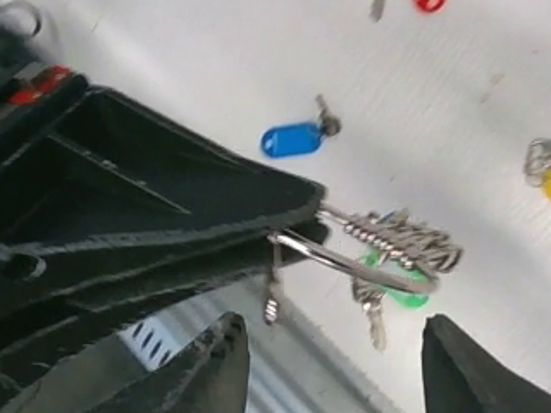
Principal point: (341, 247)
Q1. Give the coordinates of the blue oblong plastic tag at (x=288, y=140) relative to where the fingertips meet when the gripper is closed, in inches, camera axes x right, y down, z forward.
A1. (-1.4, -3.7, 12.6)

